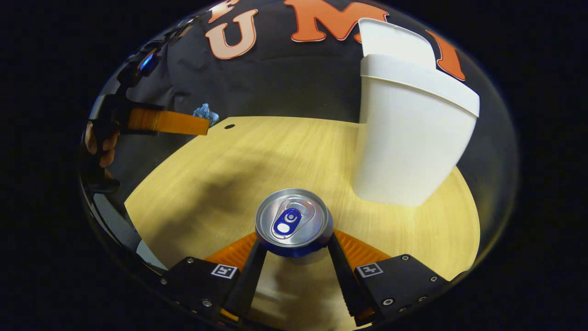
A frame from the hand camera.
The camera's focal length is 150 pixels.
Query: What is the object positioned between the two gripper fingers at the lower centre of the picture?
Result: A beverage can
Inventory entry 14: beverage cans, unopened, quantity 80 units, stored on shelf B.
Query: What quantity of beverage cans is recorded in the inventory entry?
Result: 80 units
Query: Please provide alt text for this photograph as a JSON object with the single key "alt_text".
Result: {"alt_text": "Fisheye view of a gripper at a drink can on a wooden table, with a white bin behind it and large orange letters on a dark background."}
Query: Do you think the pop can at (292, 221) or the surface at (273, 88) is closer to the camera?
Result: pop can at (292, 221)
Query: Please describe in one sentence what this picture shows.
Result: A wide-angle view shows a gripper with orange and black fingers around a drink can on a light wooden table, with a white lidded bin to the right and large orange letters on a dark backdrop.
